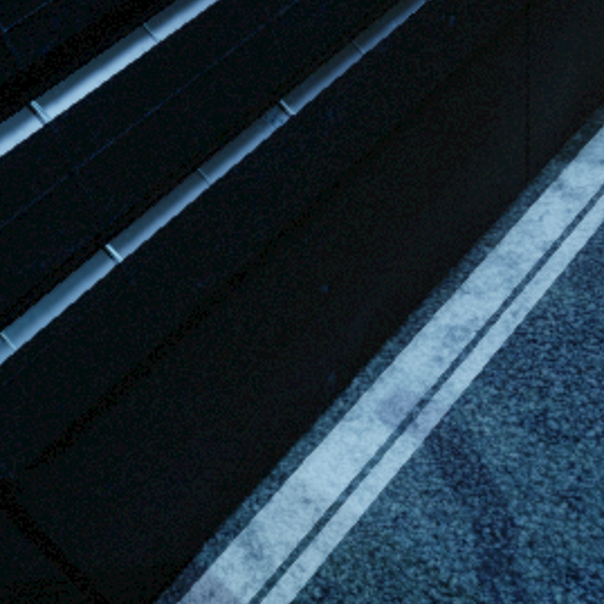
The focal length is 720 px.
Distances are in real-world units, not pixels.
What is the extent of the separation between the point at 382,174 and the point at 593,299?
2447 mm

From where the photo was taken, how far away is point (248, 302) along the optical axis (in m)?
5.25

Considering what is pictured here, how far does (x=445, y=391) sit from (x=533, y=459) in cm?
93

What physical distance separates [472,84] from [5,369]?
4787mm

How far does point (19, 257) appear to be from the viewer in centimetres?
340

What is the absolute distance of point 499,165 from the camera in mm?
7503

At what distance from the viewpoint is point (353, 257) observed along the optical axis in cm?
610

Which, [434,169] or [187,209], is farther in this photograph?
[434,169]

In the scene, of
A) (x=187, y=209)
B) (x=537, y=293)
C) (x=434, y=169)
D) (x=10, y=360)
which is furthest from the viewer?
(x=537, y=293)

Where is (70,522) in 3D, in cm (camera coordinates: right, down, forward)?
(-156, 147, 464)

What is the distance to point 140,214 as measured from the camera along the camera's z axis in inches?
159

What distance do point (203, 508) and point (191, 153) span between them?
3.04m

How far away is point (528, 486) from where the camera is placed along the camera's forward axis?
5859mm

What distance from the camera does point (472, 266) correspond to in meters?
7.61

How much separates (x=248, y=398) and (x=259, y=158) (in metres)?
2.05

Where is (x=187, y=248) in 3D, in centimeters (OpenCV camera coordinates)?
(-71, -33, 428)

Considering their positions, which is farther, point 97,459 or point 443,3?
point 443,3

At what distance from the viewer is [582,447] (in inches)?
236

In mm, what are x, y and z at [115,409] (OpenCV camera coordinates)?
(-1241, 706, 4595)

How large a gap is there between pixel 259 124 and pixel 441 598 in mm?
3575

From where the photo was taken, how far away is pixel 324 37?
14.9ft

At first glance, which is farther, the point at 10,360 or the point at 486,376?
the point at 486,376

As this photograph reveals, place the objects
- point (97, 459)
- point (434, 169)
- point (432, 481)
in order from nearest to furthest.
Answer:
1. point (97, 459)
2. point (432, 481)
3. point (434, 169)
